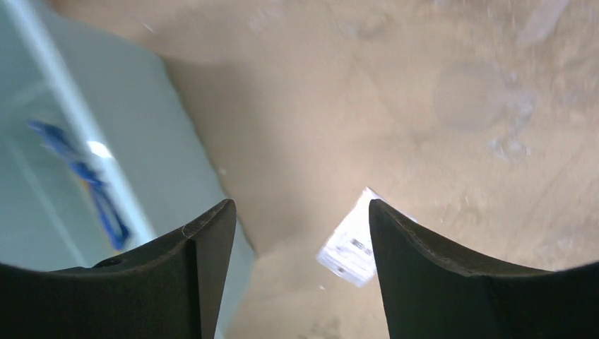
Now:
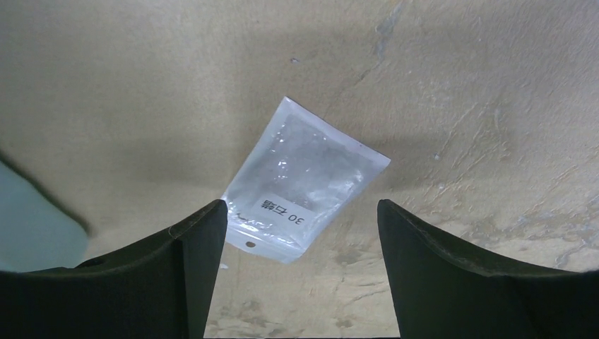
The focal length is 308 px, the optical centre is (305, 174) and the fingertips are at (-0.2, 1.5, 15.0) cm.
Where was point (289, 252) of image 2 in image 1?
[362, 276]
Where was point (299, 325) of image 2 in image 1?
out of view
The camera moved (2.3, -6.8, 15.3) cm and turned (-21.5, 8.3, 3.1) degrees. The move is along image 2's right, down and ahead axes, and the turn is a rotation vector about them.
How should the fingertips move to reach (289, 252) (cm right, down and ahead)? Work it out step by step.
In image 1: (362, 276)
Lens distortion: small
Corrected for the turn = (362, 276) rotated by (21.5, -8.3, -3.1) degrees = (317, 154)
Disparity in y = 154 - 252 = -98 px
Pixels from centre = 154 - 174 = -20 px
Depth = (focal length * move down - pixels from centre * move ahead) / disparity = (308 * (-6.8) - (-20) * 15.3) / (-98) = (-2094.4 - (-306)) / (-98) = -1788.4 / (-98) = 18.2 cm
Right of the camera = (x - centre x) * depth / focal length = (289 - 305) * 18.2 / 308 = -0.9 cm
Down from the camera = (y - centre y) * depth / focal length = (252 - 174) * 18.2 / 308 = 4.6 cm
From the fingertips = (right, down, depth) - fingertips = (-0.9, 4.6, 18.2) - (-0.2, 1.5, 15.0) = (-0.7, 3.1, 3.2) cm
Between the fingers? no
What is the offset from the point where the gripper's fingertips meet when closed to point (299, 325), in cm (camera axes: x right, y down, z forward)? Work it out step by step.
In image 1: out of view, so can't triangulate
Depth by eye: about 24.0 cm
Right of the camera = (x - centre x) * depth / focal length = (299 - 305) * 24.0 / 308 = -0.5 cm
Down from the camera = (y - centre y) * depth / focal length = (325 - 174) * 24.0 / 308 = 11.8 cm
From the fingertips = (right, down, depth) - fingertips = (-0.5, 11.8, 24.0) - (-0.2, 1.5, 15.0) = (-0.3, 10.3, 9.0) cm
Between the fingers? no
